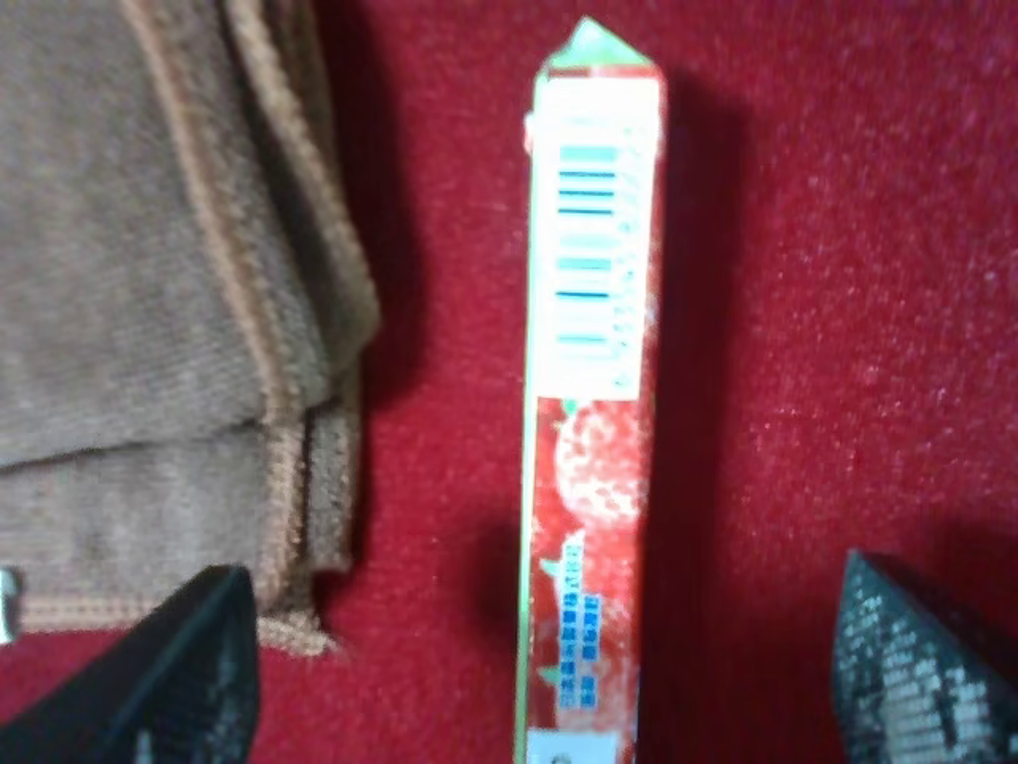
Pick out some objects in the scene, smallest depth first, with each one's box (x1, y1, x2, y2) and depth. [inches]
- red toothpaste box: [514, 19, 666, 764], 4.5 in
- folded gray cloth: [0, 0, 377, 653], 5.0 in

